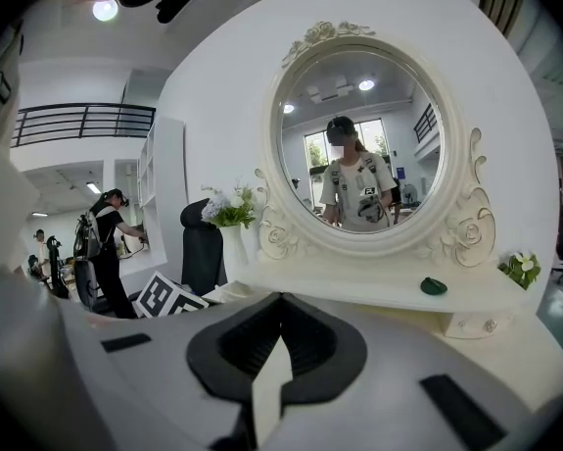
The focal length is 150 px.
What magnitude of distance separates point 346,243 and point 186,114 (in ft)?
4.91

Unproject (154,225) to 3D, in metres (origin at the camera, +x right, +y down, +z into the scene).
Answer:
(-1.378, 0.009, 1.319)

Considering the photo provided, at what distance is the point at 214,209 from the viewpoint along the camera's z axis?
0.42 m

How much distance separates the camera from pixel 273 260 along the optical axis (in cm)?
49.1

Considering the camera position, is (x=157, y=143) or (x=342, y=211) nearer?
(x=342, y=211)

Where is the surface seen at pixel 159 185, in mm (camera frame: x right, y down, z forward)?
(-886, -284, 875)

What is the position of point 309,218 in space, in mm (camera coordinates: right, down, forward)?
(77, -20, 394)

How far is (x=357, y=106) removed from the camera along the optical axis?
0.982ft

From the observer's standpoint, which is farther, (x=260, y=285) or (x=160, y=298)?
(x=260, y=285)

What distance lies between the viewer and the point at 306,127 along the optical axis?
38.5 centimetres

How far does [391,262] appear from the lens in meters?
0.29

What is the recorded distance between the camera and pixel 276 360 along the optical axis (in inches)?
9.21

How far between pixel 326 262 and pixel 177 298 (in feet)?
1.13

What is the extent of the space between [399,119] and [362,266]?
0.38 metres

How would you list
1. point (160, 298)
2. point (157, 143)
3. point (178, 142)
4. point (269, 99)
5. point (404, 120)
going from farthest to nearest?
point (178, 142)
point (157, 143)
point (269, 99)
point (404, 120)
point (160, 298)

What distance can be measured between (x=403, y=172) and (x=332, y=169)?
181mm

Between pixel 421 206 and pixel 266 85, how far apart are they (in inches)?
22.78

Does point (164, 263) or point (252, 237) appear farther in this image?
point (164, 263)

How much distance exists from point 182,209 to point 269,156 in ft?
3.14

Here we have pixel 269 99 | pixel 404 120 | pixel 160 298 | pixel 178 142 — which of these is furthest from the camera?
pixel 178 142

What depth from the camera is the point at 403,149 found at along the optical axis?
266 millimetres

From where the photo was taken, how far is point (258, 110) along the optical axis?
0.42 m

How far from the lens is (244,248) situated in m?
0.52
